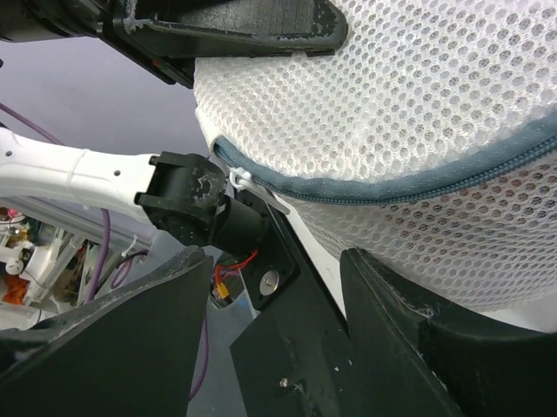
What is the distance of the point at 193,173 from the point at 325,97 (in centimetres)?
29.0

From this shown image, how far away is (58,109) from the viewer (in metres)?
0.60

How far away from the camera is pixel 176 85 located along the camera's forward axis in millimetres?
638

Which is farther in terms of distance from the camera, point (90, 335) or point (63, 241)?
point (63, 241)

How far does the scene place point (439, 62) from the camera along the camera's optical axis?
4.09 inches

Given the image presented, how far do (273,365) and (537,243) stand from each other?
0.982ft

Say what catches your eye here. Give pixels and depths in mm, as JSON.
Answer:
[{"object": "zip", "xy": [473, 174], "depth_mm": 89}]

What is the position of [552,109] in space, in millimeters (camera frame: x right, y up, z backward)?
(60, 22, -81)

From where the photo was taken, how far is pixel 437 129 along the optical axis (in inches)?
3.77

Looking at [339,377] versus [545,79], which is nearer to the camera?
[545,79]

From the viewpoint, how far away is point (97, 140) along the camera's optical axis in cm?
64.3

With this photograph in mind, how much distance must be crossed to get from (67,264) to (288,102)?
1338 millimetres

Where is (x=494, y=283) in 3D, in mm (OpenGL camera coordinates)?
(76, -26, -131)

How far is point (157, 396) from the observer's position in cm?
9.1

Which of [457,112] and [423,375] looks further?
[457,112]

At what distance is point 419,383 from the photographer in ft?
0.22

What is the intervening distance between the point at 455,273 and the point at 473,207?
2.9cm

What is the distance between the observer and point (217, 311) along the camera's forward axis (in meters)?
0.48
